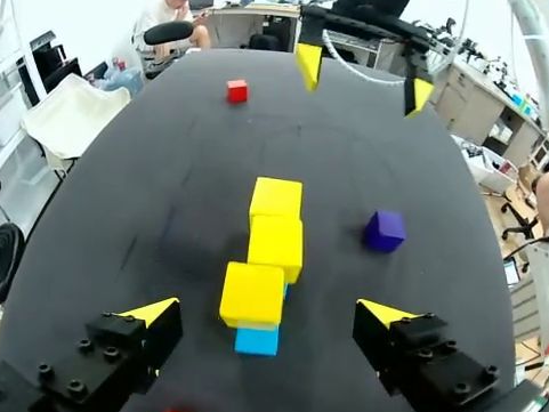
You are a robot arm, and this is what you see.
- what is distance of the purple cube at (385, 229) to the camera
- 218 millimeters
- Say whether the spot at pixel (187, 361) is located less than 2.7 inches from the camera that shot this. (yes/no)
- no
